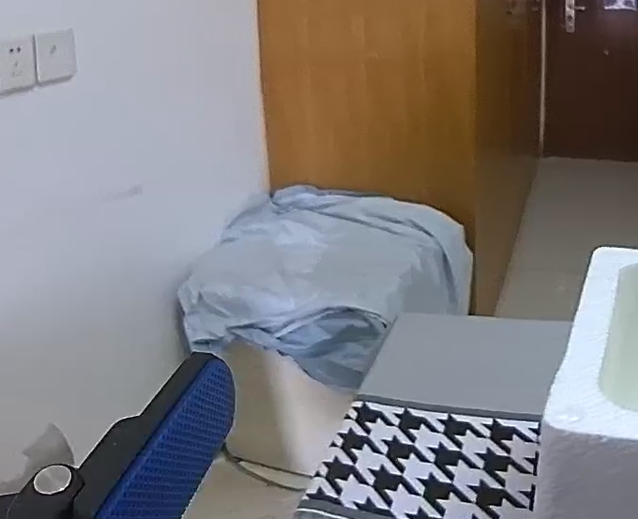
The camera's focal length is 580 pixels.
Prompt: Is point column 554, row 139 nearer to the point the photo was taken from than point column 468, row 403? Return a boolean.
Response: False

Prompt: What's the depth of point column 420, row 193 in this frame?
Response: 1.47 meters.

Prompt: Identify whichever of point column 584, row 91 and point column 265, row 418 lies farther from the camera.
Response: Point column 584, row 91.

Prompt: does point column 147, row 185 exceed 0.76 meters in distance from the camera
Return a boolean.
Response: True

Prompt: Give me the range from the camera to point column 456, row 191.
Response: 1.43 meters.

